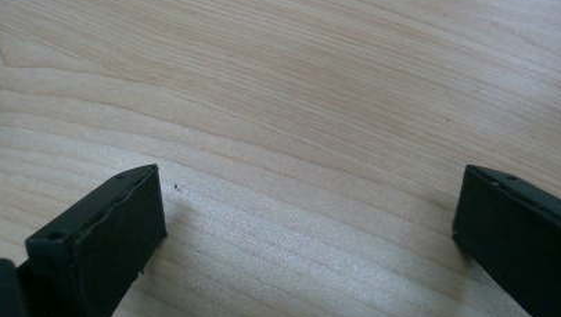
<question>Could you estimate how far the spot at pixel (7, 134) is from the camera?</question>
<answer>113 mm.</answer>
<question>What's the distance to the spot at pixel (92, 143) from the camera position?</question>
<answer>111 mm.</answer>
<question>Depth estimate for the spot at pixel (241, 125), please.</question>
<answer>113 mm.</answer>
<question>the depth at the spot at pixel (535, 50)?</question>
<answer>130 mm.</answer>
